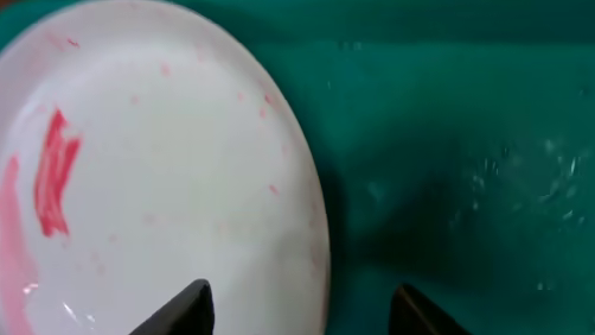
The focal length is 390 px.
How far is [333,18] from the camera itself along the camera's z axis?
0.431ft

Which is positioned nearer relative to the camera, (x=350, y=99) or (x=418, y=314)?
(x=418, y=314)

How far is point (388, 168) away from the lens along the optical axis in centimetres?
12.8

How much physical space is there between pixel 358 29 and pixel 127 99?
3.81 inches

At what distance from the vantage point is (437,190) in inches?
4.83

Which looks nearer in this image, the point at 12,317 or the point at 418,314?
the point at 418,314

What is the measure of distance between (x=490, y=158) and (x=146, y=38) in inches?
5.18

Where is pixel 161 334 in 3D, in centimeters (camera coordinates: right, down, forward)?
(-2.3, 2.8, 6.6)

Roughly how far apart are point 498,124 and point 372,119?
0.04 meters

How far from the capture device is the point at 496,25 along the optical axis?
116 millimetres

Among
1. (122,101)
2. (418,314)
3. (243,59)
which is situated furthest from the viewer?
(122,101)

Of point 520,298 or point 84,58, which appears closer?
point 520,298

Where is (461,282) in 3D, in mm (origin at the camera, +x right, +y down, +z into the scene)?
(51, 36, 120)

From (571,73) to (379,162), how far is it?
62 millimetres

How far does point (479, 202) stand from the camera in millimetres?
119

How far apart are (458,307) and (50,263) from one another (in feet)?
0.56

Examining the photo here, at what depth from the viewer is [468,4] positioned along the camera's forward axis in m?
0.12

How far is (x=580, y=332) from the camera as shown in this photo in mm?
109

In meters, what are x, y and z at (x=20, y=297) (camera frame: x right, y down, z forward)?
(-0.126, 0.059, 0.176)

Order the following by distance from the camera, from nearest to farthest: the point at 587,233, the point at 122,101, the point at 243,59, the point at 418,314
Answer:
the point at 418,314 < the point at 587,233 < the point at 243,59 < the point at 122,101

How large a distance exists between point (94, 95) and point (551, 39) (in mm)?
171

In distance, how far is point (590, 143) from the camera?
0.11m

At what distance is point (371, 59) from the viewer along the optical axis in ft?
0.43
